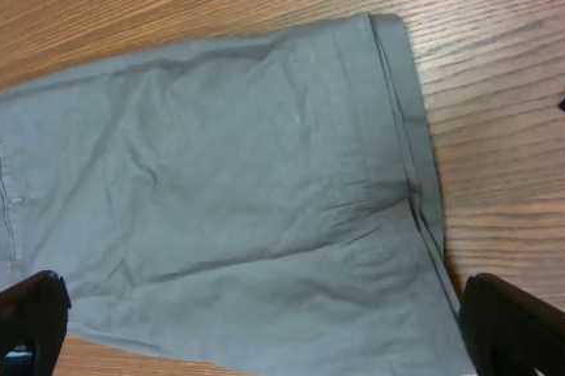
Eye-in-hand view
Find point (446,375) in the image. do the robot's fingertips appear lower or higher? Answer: Higher
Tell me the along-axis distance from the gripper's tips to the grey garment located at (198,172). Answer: Roughly 257mm
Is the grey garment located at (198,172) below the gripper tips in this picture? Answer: No
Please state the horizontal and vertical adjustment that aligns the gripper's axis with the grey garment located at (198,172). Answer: 59mm left, then 112mm down
